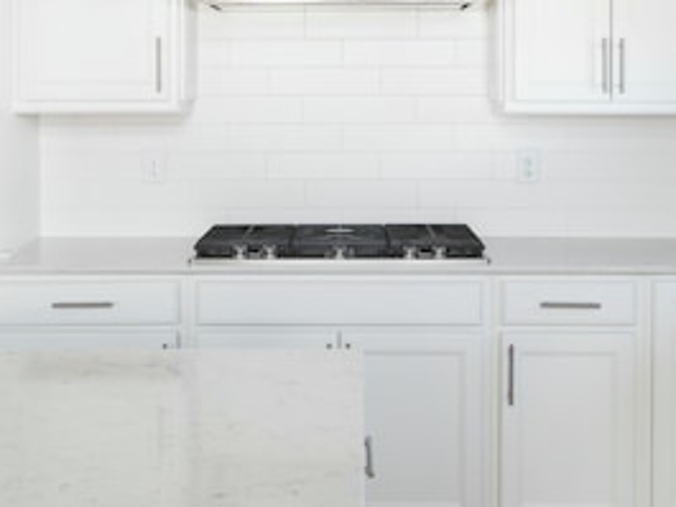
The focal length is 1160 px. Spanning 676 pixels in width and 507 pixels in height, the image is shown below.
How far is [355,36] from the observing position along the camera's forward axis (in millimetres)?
3923

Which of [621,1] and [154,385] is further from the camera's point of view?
[621,1]

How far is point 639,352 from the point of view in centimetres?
343

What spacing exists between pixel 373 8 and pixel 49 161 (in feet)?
4.06

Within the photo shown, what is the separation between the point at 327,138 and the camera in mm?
3975

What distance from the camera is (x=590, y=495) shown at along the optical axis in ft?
11.5

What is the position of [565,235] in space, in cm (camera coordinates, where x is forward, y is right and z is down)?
(400, 78, -6)

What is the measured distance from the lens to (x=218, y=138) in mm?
3981

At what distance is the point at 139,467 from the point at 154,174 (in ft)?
8.38

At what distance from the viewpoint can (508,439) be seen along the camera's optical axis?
11.4 ft

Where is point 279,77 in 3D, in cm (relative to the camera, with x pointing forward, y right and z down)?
(395, -20, -61)

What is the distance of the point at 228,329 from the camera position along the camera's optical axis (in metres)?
3.43

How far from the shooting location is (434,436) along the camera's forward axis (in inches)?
137

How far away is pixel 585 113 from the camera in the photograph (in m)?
3.62

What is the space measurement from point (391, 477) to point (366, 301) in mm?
529

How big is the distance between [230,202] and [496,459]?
126 centimetres

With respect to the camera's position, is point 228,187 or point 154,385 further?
point 228,187

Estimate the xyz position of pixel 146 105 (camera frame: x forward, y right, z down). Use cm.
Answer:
(363, -60, -47)

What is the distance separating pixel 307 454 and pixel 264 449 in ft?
0.21

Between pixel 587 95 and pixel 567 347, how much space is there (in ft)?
2.63
